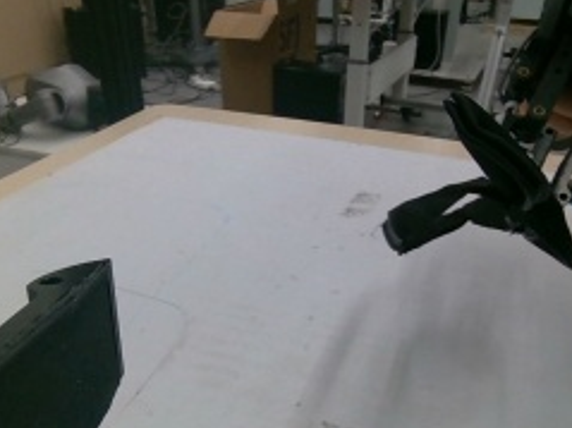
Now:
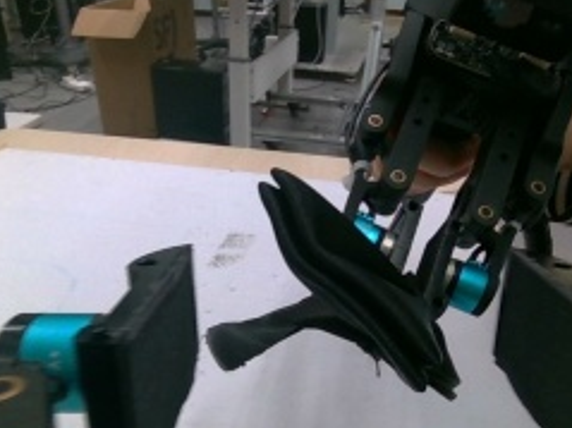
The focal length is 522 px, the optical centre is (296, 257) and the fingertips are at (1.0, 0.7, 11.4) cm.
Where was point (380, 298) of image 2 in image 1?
[526, 162]
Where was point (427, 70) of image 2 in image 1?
[567, 30]
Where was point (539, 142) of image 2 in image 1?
out of view
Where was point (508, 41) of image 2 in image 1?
out of view
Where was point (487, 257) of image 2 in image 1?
out of view
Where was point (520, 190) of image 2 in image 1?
out of view
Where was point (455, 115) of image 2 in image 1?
out of view
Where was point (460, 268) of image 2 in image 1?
out of view
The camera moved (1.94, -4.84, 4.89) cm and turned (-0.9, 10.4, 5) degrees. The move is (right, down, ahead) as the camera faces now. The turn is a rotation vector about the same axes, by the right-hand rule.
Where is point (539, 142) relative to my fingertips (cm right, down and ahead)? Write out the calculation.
In image 1: out of view, so can't triangulate
Depth ≈ 18.3 cm
Right of the camera = (x − centre x) × depth ÷ focal length = (539 − 296) × 18.3 ÷ 522 = 8.5 cm
Down from the camera = (y − centre y) × depth ÷ focal length = (142 − 257) × 18.3 ÷ 522 = -4.0 cm
From the fingertips = (right, down, depth) − fingertips = (8.5, -4.0, 18.3) − (1.0, 0.7, 11.4) = (7.5, -4.7, 6.9) cm
Would closing now pinch that exact spot? no
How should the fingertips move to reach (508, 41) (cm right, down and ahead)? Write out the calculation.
In image 1: out of view, so can't triangulate
Depth ≈ 18.4 cm
Right of the camera = (x − centre x) × depth ÷ focal length = (508 − 296) × 18.4 ÷ 522 = 7.5 cm
Down from the camera = (y − centre y) × depth ÷ focal length = (41 − 257) × 18.4 ÷ 522 = -7.6 cm
From the fingertips = (right, down, depth) − fingertips = (7.5, -7.6, 18.4) − (1.0, 0.7, 11.4) = (6.5, -8.3, 7.0) cm
Would closing now pinch that exact spot? no
